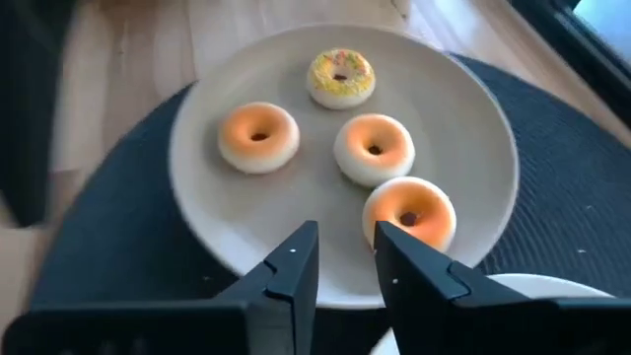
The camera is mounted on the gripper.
(1) In a Cartesian frame with y pointing up over the image, would subtracting the y of the white donut located at (340, 75) from the y of the white-iced donut located at (259, 133) give a positive or negative number?
Solution: Negative.
(2) If the gripper moved sideways into the white-iced donut located at (259, 133), which side of the gripper, right or left, would lead into the contact, as the camera sees it?
Solution: Left.
